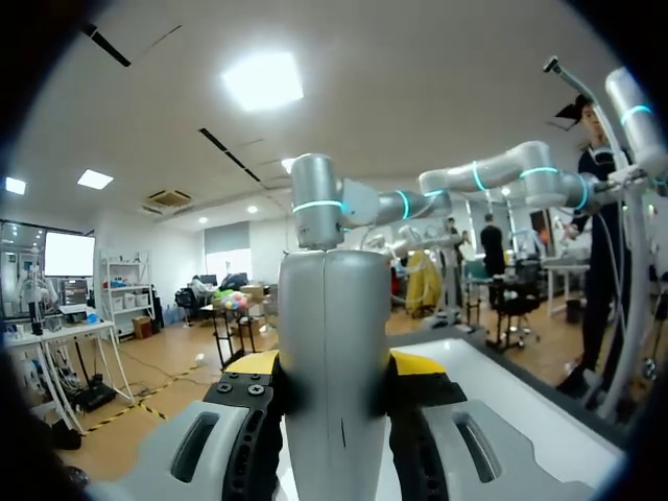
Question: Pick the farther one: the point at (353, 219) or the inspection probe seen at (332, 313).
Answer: The point at (353, 219).

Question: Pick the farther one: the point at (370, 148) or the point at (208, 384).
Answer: The point at (370, 148).

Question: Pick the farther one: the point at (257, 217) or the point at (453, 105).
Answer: The point at (257, 217).

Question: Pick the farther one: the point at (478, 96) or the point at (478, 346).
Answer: The point at (478, 96).

